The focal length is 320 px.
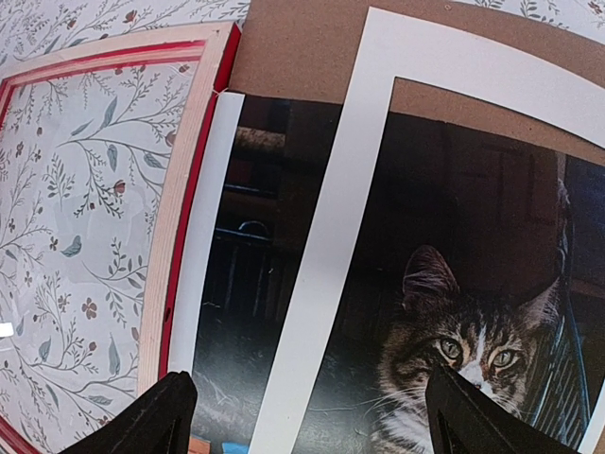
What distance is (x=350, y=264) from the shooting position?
0.17 meters

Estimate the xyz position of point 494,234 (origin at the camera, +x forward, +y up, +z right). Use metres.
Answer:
(0.155, -0.005, 0.104)

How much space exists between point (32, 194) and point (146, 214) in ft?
0.49

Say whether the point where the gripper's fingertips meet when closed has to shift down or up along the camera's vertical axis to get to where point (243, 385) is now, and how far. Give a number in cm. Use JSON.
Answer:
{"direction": "down", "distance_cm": 4.0}

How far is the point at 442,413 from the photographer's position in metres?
0.08

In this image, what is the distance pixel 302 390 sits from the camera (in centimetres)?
16.3

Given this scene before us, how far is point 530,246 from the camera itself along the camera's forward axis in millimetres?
151

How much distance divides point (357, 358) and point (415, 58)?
0.584 ft

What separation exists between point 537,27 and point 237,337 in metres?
0.29

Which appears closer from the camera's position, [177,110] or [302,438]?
[302,438]

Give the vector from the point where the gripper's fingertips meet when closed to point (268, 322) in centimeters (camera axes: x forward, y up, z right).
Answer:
(7.6, 0.0, -2.1)

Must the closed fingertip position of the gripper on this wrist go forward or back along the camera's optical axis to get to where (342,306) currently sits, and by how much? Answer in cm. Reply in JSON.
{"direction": "forward", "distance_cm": 7.1}

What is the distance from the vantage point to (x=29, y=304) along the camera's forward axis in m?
0.21

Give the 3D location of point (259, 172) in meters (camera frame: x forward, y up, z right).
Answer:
(0.178, 0.029, -0.025)

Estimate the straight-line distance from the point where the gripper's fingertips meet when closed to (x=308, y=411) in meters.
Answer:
0.09

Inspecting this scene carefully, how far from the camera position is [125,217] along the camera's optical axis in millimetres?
199

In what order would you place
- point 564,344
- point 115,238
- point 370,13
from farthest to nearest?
point 115,238
point 370,13
point 564,344

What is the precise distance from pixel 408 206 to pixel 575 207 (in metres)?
0.11

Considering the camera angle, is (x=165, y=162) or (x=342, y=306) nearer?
(x=342, y=306)

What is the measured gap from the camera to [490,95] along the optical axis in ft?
0.53

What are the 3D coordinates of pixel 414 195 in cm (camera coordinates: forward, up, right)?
(16.4, 1.6, 5.9)

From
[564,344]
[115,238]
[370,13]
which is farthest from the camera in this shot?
[115,238]

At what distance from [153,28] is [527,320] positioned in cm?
34.1

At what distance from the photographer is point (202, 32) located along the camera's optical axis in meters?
0.18

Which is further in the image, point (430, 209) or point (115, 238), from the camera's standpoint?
point (115, 238)

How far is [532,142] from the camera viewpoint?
0.509ft

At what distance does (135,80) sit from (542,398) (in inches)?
14.14
